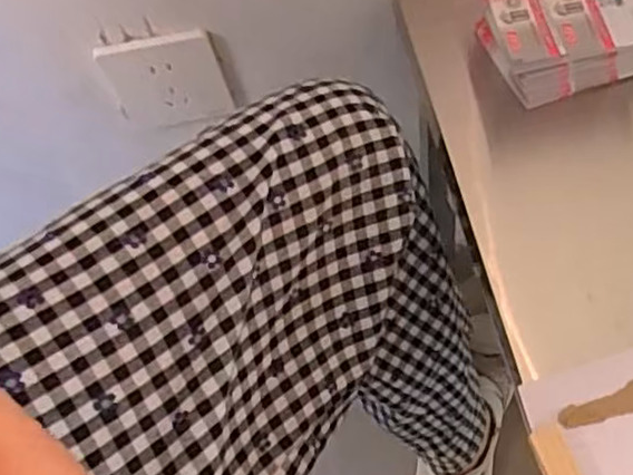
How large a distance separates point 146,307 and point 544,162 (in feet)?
0.953

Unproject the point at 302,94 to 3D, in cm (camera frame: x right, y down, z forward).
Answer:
(-0.5, -8.6, 46.7)

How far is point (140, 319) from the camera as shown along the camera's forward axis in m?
0.392

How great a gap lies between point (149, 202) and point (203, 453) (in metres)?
0.137

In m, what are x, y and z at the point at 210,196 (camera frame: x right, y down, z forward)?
(-0.054, -0.020, 0.418)

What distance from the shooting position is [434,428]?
63.9 centimetres

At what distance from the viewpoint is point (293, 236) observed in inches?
17.07

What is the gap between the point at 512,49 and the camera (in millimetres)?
452

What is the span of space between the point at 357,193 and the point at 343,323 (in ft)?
0.273

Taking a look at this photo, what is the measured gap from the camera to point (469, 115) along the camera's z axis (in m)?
0.529

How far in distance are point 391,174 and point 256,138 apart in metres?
0.083

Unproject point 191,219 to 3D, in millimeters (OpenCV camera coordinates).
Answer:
(-64, -8, 412)

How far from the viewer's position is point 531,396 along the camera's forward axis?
1.244 feet

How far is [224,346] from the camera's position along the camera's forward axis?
1.286ft

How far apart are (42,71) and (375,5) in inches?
10.27

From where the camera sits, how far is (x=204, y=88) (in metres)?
0.650

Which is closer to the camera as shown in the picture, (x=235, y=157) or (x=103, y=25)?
(x=235, y=157)

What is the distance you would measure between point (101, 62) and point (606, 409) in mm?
461

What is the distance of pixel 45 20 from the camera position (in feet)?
1.906
